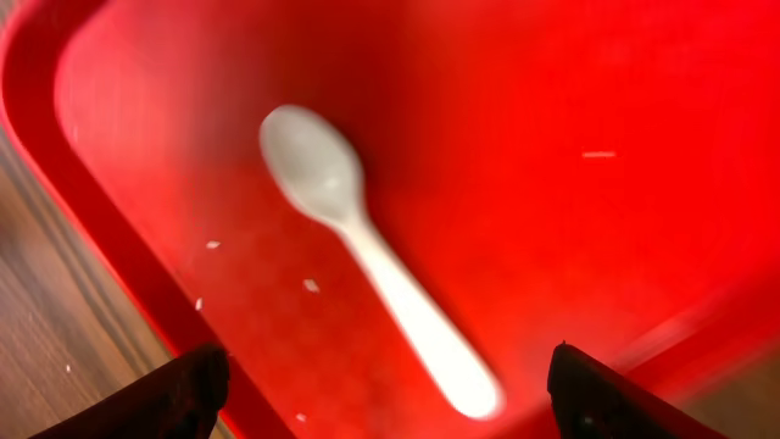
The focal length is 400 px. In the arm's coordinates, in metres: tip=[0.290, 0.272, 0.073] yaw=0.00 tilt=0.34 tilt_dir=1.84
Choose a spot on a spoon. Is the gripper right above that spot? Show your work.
Spoon: pixel (365, 264)
Where the gripper would land: (404, 281)
Offset right in the picture ≈ -0.017 m
Offset up in the picture ≈ 0.007 m
Picture right, in the arm's axes = (cos(yaw), sin(yaw)) = (cos(0.00), sin(0.00)) = (1.000, 0.000)
Picture up, in the arm's axes = (-sin(yaw), cos(yaw)) = (0.000, 1.000)
Move = offset right · picture right + offset up · picture up = -0.017 · (1.000, 0.000) + 0.007 · (0.000, 1.000) = (-0.017, 0.007) m
Target = tip + move = (0.290, 0.272) + (-0.017, 0.007) = (0.273, 0.279) m
Length of the move = √((-0.017)² + 0.007²) = 0.018 m
Lined up (within 0.02 m)? 0.018 < 0.02, so yes
